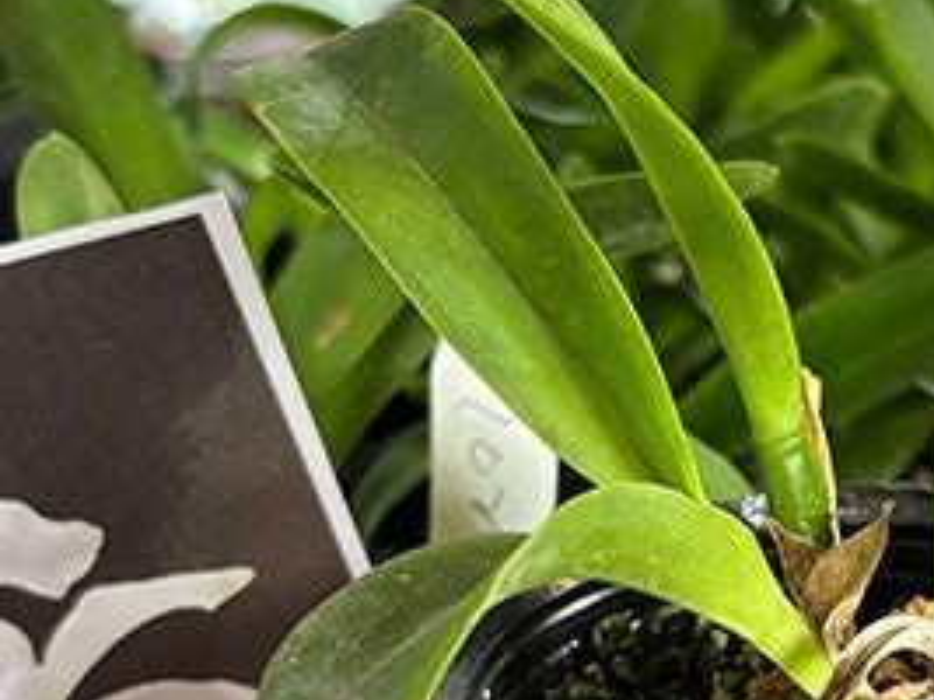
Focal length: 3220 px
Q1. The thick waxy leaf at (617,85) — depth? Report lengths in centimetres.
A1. 30.9 cm.

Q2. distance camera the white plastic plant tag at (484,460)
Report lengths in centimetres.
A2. 36.6 cm.

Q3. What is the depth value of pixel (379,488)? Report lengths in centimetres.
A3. 41.4 cm.

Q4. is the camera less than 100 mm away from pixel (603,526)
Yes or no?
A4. No.

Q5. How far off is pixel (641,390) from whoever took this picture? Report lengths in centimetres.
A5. 32.2 cm.

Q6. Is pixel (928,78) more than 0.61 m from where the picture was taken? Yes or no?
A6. No.

